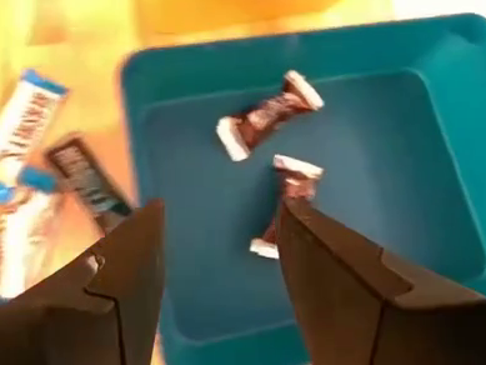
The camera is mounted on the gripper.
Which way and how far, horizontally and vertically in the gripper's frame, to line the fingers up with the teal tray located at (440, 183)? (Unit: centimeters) 17.6 centimeters right, then 7.5 centimeters down
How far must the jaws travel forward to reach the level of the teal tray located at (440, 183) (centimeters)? 18.2 centimeters
